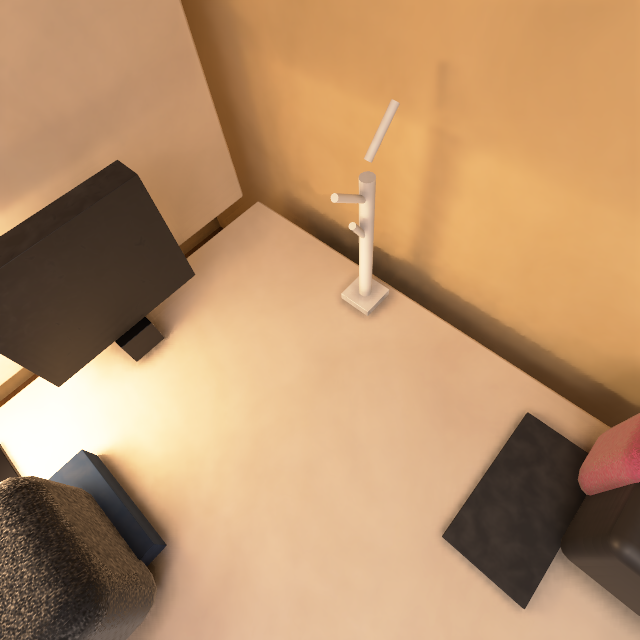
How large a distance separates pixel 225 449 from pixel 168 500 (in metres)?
0.170

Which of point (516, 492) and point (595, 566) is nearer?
point (595, 566)

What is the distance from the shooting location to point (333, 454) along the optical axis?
1.002 metres

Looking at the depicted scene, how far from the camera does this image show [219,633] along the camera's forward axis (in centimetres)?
84.3

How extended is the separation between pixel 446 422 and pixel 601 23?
80.3cm

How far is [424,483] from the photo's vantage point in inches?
37.50

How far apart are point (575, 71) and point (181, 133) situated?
941 millimetres

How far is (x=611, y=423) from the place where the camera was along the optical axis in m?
1.165

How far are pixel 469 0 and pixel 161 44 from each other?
702 millimetres

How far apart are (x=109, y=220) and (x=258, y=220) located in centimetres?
59.0

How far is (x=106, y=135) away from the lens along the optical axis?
1.002 metres

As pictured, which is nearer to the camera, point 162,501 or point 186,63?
point 162,501

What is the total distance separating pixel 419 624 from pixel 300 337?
703mm

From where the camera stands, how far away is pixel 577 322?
0.994 m

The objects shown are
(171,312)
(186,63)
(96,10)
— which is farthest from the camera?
(171,312)

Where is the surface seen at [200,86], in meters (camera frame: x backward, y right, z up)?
(-1.114, -0.322, 0.629)

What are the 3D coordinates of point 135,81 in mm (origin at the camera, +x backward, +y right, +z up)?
(-983, -438, 566)

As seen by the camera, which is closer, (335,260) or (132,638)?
(132,638)

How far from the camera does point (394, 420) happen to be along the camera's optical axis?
1.031 metres

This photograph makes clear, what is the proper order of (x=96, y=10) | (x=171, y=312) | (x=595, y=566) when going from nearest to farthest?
(x=595, y=566) → (x=96, y=10) → (x=171, y=312)

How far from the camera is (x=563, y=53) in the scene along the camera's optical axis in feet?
2.092

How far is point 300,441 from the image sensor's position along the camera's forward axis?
1.025 metres

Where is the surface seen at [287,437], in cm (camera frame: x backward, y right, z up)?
(-103.2, -8.1, -29.3)
